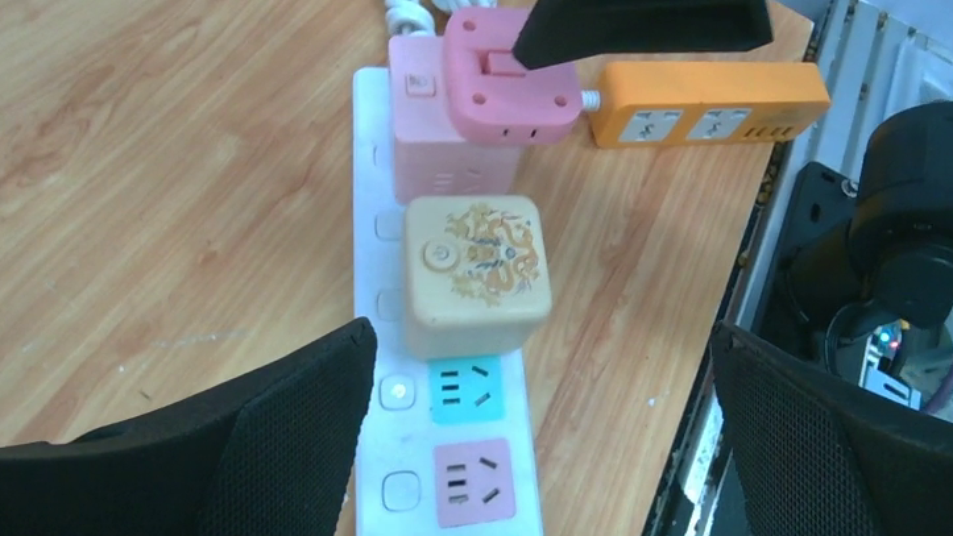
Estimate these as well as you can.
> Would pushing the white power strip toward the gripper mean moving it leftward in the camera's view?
No.
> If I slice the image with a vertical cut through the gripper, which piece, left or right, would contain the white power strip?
Left.
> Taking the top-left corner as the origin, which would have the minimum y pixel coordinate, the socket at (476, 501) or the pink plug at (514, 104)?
The pink plug.
